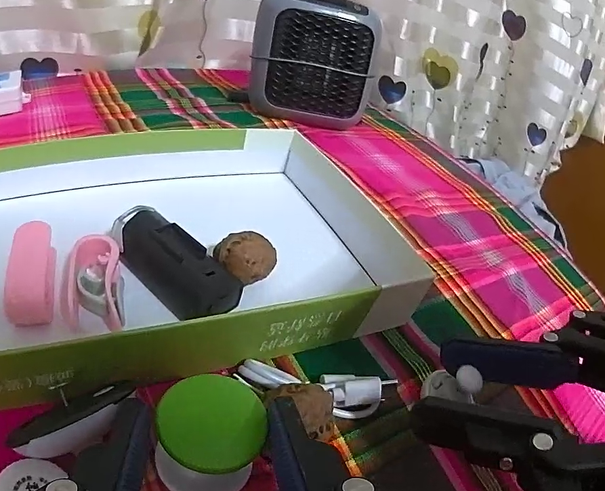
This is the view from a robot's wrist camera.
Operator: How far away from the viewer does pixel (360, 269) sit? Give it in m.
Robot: It's roughly 0.235 m from the lens.
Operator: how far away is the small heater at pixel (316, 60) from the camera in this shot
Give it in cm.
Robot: Close to 36.3 cm.
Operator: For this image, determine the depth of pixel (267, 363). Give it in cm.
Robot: Approximately 16.7 cm.
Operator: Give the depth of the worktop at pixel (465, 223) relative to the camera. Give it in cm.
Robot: Close to 33.1 cm.
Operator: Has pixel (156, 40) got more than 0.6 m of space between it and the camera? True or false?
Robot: False
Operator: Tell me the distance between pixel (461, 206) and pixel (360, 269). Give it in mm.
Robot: About 170 mm, straight-line.
